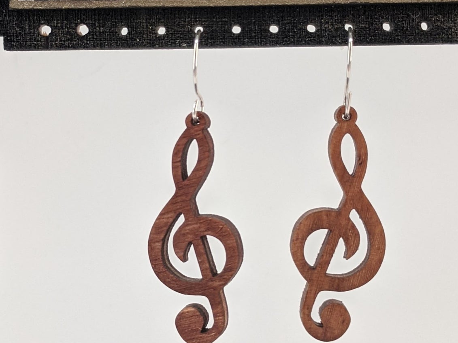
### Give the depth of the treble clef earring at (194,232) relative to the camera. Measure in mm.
212 mm.

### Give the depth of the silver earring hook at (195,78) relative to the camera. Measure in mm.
213 mm.

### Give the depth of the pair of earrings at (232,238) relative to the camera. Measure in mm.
211 mm.

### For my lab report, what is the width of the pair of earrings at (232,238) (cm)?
4.0 cm.

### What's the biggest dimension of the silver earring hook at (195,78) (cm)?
1.7 cm.

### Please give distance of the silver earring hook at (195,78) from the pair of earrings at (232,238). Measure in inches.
1.1 in.

